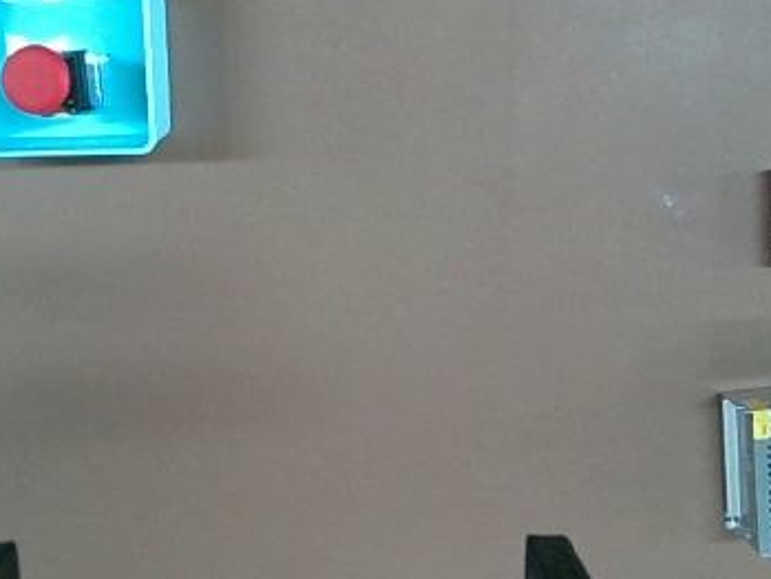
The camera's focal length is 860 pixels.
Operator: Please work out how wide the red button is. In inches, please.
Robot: 1.5
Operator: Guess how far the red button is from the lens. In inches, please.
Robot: 18.8
